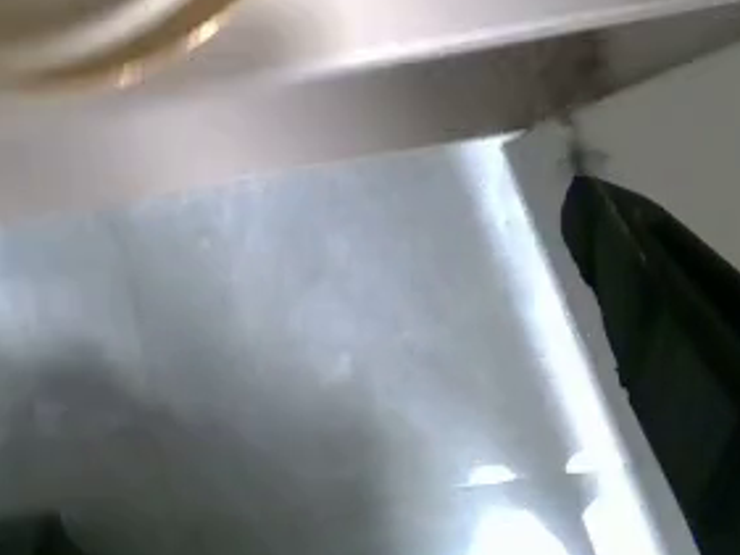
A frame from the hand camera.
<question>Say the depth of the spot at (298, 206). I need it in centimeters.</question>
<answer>63.0 centimeters</answer>
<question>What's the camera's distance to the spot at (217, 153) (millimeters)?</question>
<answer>509 millimeters</answer>
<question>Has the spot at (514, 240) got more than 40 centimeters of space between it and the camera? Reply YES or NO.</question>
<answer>YES</answer>
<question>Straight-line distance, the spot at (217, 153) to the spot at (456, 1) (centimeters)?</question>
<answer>30.6 centimeters</answer>
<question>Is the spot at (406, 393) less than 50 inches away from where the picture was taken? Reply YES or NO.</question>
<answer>YES</answer>
